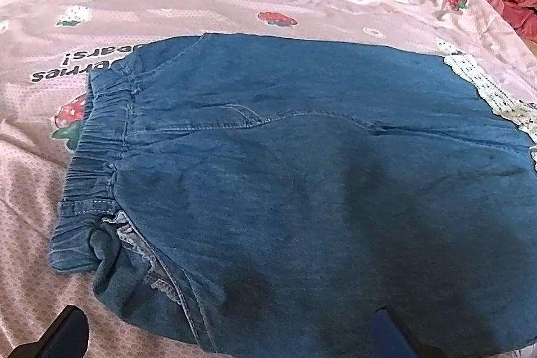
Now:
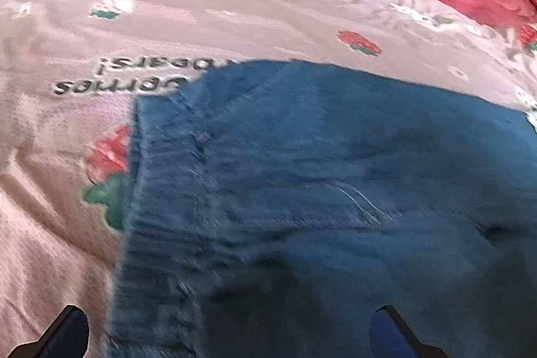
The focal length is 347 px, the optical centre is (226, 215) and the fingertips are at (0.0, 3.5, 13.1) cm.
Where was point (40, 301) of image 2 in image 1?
[20, 194]
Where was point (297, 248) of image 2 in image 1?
[195, 142]
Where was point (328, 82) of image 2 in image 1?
[233, 45]
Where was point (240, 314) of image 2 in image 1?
[150, 178]
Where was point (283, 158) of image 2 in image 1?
[190, 94]
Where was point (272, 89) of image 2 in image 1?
[187, 54]
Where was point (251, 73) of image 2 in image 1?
[172, 46]
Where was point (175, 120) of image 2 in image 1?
[116, 82]
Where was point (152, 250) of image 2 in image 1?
[93, 150]
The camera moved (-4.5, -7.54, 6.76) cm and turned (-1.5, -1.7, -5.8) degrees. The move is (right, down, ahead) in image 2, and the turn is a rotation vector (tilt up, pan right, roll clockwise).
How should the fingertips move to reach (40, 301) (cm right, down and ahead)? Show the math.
Same point in image 1: (20, 194)
Lens distortion: too large to triangulate
Depth: about 14.7 cm
Right of the camera: about -9.1 cm
Down from the camera: about 4.2 cm
Offset = (right, down, depth) - fingertips = (-9.1, 4.2, 14.7) - (0.0, 3.5, 13.1) = (-9.1, 0.7, 1.6) cm
If I closed now, would that point be between the fingertips? no
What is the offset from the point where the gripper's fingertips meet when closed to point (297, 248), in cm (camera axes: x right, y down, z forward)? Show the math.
Same point in image 1: (195, 142)
Lens distortion: small
Corrected for the turn = (195, 142) rotated by (1.5, 1.7, 5.8) degrees = (213, 130)
Parallax in y = 130 - 248 = -118 px
Pixels from centre = 130 - 215 = -85 px
Depth = (focal length * move down - pixels from centre * move ahead) / parallax = (347 * (-7.54) - (-85) * 6.76) / (-118) = (-2616.38 - (-574.6)) / (-118) = -2041.78 / (-118) = 17.3 cm
Right of the camera = (x - centre x) * depth / focal length = (297 - 226) * 17.3 / 347 = 3.5 cm
Down from the camera = (y - centre y) * depth / focal length = (248 - 215) * 17.3 / 347 = 1.6 cm
Offset = (right, down, depth) - fingertips = (3.5, 1.6, 17.3) - (0.0, 3.5, 13.1) = (3.5, -1.9, 4.2) cm
If I closed now, would that point be between the fingertips? no
